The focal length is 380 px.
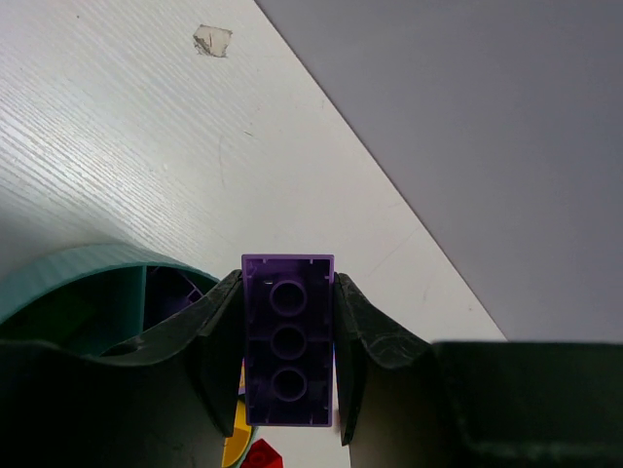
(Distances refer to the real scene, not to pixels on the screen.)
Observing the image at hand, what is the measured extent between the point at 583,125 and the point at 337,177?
0.194 m

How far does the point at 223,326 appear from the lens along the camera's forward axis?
100mm

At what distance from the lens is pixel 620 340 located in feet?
1.561

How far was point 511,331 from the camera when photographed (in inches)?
25.13

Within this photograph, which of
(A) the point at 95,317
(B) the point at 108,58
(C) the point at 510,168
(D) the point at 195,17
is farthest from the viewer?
(C) the point at 510,168

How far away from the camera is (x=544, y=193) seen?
31.8 cm

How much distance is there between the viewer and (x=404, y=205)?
0.441 metres

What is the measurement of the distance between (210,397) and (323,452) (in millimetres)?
373

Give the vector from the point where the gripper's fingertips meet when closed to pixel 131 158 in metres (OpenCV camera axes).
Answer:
(-0.108, -0.069, 0.100)

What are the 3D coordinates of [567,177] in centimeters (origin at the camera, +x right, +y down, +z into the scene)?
(20.2, -4.6, 29.1)

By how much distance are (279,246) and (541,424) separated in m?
0.307

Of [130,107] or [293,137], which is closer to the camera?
[130,107]

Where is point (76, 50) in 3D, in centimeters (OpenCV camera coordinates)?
(-13.4, -11.0, 22.2)

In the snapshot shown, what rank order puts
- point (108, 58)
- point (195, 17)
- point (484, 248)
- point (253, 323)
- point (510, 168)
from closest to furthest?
point (253, 323) < point (108, 58) < point (195, 17) < point (510, 168) < point (484, 248)

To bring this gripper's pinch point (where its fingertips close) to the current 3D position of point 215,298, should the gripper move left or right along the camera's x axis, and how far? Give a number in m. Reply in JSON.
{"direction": "left", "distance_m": 0.020}

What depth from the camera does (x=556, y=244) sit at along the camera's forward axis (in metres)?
0.369

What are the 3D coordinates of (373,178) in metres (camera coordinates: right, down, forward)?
(0.072, -0.061, 0.401)

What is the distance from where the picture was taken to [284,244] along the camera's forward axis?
33.8cm

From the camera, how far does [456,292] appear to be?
1.783 feet

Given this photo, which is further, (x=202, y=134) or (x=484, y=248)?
(x=484, y=248)

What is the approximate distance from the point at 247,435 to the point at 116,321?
3.90 inches

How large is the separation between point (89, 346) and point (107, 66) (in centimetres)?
16.7

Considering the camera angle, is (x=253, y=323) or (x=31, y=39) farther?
(x=31, y=39)

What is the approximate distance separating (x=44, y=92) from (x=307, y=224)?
0.706 ft

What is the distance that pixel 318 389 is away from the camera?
0.449 feet

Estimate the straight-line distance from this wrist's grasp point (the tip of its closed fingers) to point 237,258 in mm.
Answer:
167

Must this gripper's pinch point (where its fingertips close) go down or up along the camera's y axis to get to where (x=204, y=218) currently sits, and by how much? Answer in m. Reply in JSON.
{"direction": "up", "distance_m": 0.031}
